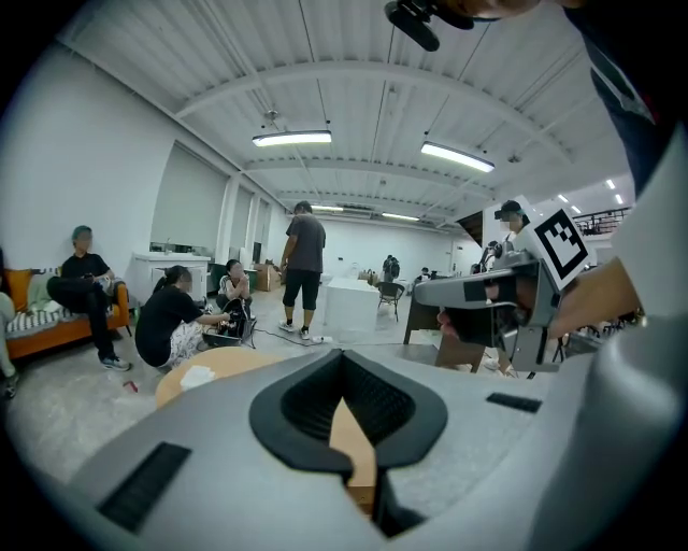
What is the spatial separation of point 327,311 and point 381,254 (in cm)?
309.4

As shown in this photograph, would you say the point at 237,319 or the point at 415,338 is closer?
the point at 237,319

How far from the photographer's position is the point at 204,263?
2.00 meters

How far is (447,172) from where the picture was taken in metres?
2.53

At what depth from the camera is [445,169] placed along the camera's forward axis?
2.46 meters

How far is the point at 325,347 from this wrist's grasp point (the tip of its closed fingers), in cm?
172.7

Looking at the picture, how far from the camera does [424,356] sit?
1580 mm

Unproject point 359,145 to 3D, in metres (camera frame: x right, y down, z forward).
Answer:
(0.285, -2.087, 2.266)

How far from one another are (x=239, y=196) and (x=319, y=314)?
3343mm

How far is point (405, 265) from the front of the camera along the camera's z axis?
4.77 meters

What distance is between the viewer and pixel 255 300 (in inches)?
113.70

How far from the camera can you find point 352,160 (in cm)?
273.1

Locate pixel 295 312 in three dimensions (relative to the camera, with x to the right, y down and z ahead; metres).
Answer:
(-0.788, 0.670, 2.611)

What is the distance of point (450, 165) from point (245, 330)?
3968 millimetres

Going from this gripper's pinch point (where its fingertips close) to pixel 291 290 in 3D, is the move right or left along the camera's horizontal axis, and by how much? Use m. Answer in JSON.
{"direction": "left", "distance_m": 0.586}

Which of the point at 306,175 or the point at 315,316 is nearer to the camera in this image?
the point at 315,316

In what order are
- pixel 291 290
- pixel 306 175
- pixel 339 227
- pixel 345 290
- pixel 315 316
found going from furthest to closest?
pixel 339 227, pixel 306 175, pixel 315 316, pixel 345 290, pixel 291 290

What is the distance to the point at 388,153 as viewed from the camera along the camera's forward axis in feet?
7.75

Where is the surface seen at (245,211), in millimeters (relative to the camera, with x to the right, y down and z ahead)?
(-2481, -1572, 3674)

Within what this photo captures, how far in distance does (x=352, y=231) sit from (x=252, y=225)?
9.240 ft

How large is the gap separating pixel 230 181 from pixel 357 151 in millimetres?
2658

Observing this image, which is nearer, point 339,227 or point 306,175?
point 306,175

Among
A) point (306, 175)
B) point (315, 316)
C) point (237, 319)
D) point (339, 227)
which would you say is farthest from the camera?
point (339, 227)

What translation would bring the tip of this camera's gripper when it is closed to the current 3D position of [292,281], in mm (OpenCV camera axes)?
(-563, 46, 1670)

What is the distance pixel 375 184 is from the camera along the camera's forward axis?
358.3 centimetres

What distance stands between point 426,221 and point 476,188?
1.89m

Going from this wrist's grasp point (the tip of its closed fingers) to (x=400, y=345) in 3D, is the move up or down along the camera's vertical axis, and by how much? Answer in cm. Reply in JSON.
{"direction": "down", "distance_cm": 84.6}
